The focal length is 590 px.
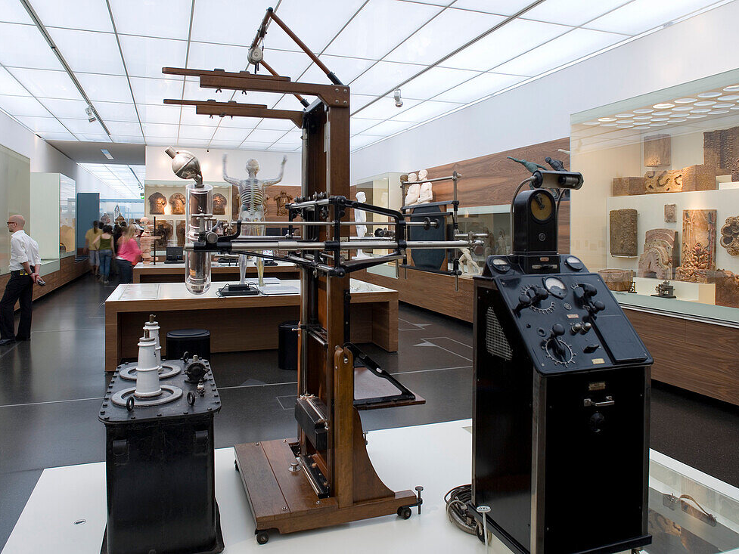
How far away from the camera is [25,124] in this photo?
11.5m

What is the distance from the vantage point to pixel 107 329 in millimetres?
5234

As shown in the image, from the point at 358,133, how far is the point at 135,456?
399 inches

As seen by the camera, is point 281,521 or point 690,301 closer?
point 281,521

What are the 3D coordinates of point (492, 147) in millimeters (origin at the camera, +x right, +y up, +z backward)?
(1690, 1773, -8088)

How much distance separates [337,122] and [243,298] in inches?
152

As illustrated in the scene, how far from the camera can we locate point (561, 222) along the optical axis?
21.0ft

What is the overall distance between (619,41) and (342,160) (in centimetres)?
490

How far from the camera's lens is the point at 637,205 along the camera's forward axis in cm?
504

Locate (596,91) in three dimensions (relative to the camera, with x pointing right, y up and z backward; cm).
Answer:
(243, 199, -631)

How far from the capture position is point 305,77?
7753 millimetres

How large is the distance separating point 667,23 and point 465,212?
133 inches

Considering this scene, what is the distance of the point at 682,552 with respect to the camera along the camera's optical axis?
1.98m

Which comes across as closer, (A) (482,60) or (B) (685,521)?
(B) (685,521)

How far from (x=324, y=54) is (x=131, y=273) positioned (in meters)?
5.38

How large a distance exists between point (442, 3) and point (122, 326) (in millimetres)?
4295

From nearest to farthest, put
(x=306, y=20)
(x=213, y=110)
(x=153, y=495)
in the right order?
(x=153, y=495)
(x=213, y=110)
(x=306, y=20)

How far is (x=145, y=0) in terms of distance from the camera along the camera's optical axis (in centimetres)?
521

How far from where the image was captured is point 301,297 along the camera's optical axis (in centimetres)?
266

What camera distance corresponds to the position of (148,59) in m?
6.96

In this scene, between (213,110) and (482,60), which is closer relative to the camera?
(213,110)

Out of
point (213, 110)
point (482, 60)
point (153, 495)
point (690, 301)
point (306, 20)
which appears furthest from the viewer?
point (482, 60)

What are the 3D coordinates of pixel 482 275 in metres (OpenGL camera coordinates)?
(0.40, 0.01, -2.07)
